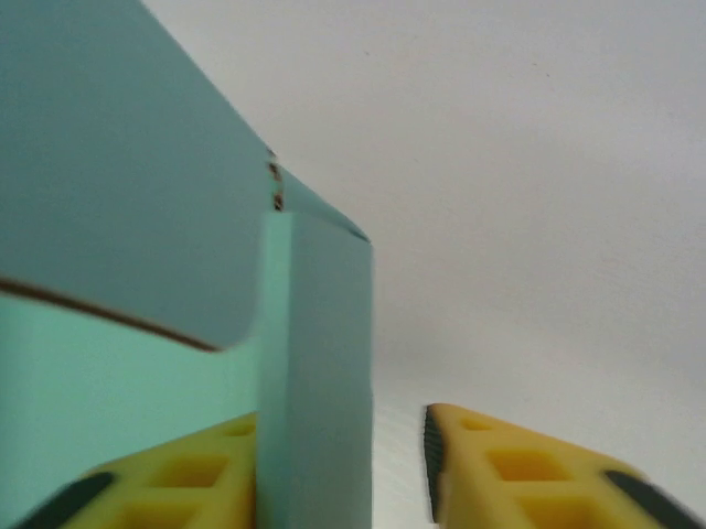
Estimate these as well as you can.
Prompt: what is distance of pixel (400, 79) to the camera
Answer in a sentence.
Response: Pixel (400, 79) sits about 23.6 centimeters away.

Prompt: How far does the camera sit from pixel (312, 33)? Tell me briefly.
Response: Close to 25.4 centimeters.

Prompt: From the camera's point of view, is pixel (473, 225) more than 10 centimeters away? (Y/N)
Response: Y

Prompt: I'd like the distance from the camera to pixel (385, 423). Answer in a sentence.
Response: I'd estimate 20.2 centimeters.

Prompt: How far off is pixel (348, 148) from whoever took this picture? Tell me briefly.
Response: Roughly 23.5 centimeters from the viewpoint.

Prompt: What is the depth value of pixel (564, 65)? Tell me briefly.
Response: Close to 21.9 centimeters.

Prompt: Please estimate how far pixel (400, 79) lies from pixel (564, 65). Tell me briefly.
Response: 8.4 centimeters or so.

